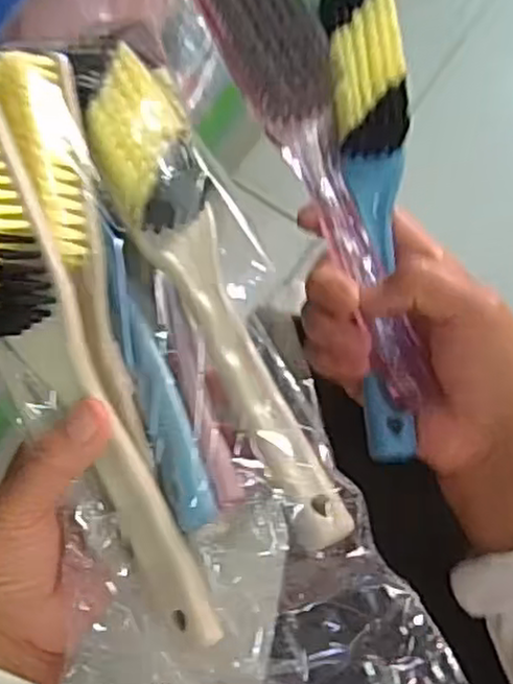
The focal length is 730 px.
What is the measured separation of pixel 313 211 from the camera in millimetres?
370

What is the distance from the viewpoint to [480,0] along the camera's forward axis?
53.26 inches

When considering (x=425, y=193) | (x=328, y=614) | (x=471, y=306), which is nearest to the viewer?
(x=328, y=614)

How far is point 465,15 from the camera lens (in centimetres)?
138.2

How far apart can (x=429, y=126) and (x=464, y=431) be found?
1221 mm

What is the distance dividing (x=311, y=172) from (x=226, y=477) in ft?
0.529

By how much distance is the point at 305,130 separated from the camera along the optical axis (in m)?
0.373

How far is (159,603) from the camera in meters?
0.280

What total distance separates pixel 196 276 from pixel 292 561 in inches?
4.84

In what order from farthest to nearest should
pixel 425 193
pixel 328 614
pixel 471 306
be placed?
1. pixel 425 193
2. pixel 471 306
3. pixel 328 614

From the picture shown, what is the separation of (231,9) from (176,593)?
0.265 m

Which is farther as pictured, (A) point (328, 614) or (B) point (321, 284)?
(B) point (321, 284)

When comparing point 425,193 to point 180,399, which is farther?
point 425,193

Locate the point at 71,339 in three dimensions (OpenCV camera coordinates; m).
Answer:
(-0.071, 0.000, 0.274)

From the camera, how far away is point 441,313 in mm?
340

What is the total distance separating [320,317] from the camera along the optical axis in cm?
36.9

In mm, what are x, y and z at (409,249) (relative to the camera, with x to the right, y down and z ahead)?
(72, -42, 382)

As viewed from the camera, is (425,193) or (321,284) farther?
(425,193)

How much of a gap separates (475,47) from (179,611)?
4.377ft

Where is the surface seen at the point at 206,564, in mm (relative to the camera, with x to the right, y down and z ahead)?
(-20, 90, 284)

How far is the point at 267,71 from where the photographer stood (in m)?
0.357

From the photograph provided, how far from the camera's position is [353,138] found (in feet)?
1.224

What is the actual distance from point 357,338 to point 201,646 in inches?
6.46
